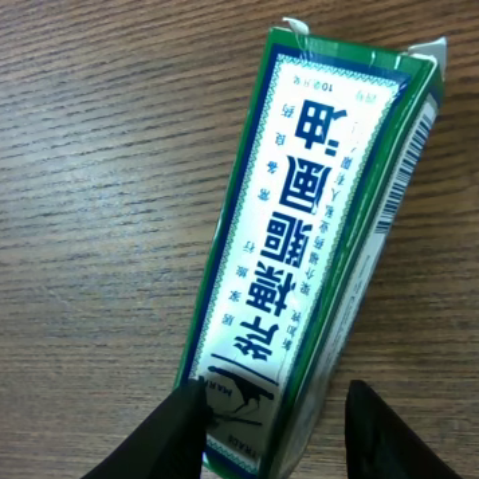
The displacement from the fingertips to the green packet seen at (346, 95) in the end-effector frame is 13 mm to the right, 62 mm up and 8 mm forward.
